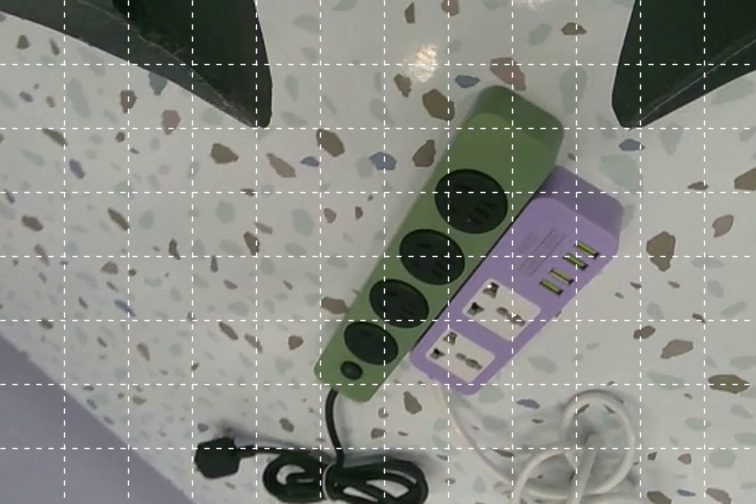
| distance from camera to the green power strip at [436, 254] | 32 cm. |
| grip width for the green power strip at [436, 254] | 4 cm. |
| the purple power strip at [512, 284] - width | 5 cm. |
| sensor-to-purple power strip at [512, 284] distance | 31 cm. |
